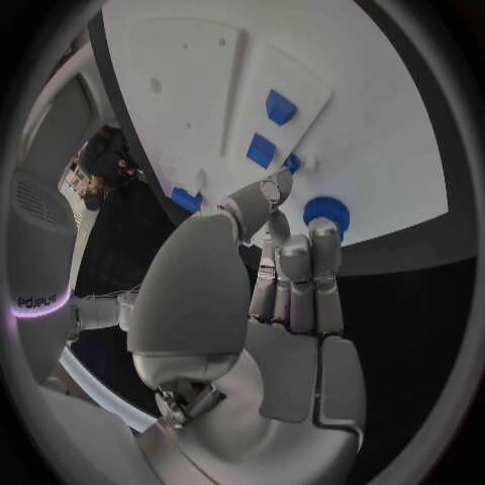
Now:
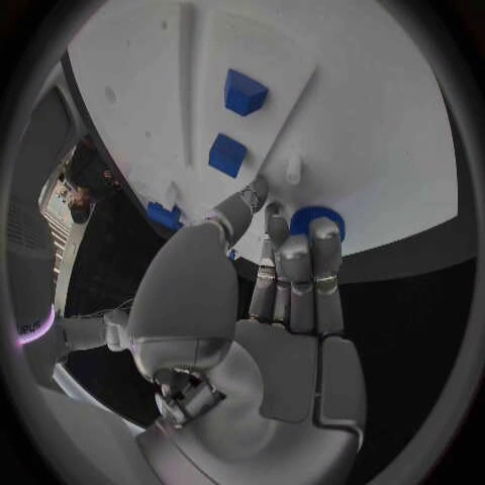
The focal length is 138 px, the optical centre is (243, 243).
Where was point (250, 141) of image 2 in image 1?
[278, 142]
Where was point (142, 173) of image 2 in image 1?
[174, 159]
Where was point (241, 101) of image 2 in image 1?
[279, 115]
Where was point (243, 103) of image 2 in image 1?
[280, 116]
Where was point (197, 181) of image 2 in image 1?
[226, 170]
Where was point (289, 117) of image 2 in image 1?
[309, 127]
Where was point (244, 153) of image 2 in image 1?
[273, 150]
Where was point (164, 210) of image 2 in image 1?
[188, 196]
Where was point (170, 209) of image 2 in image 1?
[194, 195]
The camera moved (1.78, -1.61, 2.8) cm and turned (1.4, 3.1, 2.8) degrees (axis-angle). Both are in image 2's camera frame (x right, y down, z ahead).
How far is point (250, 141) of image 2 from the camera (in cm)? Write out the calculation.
Same point in image 1: (278, 142)
Lens distortion: too large to triangulate
Depth: about 8.3 cm
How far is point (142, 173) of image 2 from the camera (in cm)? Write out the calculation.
Same point in image 1: (174, 159)
Lens distortion: too large to triangulate
Depth: about 15.5 cm
